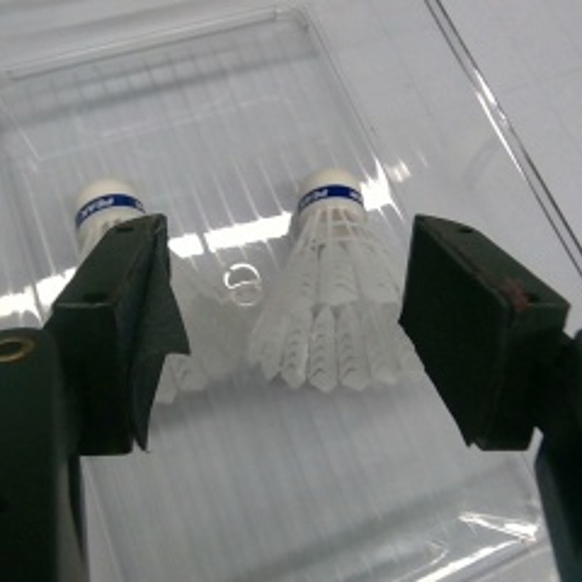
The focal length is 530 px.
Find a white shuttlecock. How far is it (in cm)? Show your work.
Location: (328, 343)
Opposite edges: (298, 201), (339, 383)
Apparent size = sqrt((339 - 298)**2 + (383 - 201)**2) = 187 px
Actual size ~ 7.0 cm
Depth = focal length * actual size / apparent size = 530 * 7.0 / 187 = 19.8 cm
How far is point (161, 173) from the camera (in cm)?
22.1
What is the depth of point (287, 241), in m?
0.217
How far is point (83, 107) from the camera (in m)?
0.227
